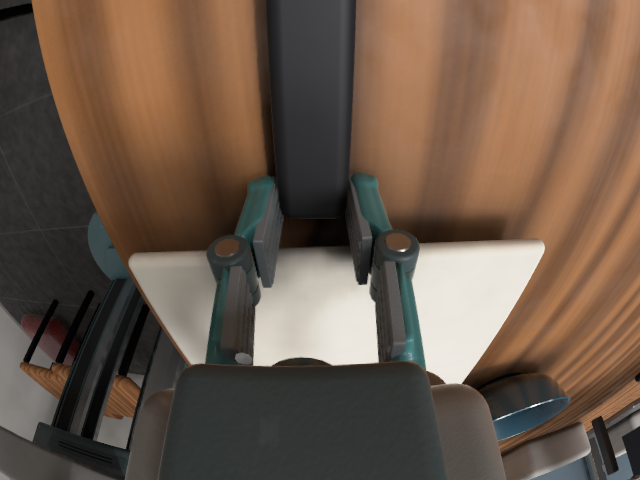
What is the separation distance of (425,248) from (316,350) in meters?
0.091

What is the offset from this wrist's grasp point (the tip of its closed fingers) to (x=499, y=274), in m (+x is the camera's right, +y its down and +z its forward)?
(0.093, 0.027, 0.009)

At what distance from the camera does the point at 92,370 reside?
2.159 feet

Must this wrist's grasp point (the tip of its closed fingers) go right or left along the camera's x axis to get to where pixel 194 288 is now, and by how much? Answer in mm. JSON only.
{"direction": "left", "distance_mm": 57}

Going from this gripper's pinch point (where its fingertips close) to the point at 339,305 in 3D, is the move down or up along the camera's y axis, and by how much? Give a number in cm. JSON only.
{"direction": "down", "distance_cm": 4.2}

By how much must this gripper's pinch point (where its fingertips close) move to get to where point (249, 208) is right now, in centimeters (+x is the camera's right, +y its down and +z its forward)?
(-2.4, -0.2, -1.5)

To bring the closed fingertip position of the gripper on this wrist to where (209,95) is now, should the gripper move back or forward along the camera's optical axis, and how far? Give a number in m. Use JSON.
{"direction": "back", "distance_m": 0.022}

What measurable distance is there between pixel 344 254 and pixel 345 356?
84 mm

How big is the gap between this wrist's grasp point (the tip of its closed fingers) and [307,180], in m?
0.017

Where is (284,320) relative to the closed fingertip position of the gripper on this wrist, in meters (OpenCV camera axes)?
(-0.016, 0.051, 0.027)

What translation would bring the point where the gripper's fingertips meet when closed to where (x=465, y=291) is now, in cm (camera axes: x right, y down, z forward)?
(7.7, 3.6, 1.6)

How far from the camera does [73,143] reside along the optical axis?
121 millimetres

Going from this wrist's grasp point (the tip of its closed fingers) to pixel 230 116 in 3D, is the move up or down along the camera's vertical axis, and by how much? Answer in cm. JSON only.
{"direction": "up", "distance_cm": 4.0}

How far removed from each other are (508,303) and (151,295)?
195 millimetres

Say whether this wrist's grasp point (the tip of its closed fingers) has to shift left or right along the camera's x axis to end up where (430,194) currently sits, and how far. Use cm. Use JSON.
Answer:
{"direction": "right", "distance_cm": 5.5}

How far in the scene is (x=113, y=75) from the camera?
10.4 cm

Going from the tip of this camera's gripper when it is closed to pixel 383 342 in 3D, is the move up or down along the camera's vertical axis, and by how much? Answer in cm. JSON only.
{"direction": "down", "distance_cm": 3.9}

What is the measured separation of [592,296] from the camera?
213 millimetres

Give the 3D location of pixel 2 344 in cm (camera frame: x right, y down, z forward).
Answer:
(-234.1, 77.1, 147.5)

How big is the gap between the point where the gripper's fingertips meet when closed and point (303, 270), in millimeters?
24
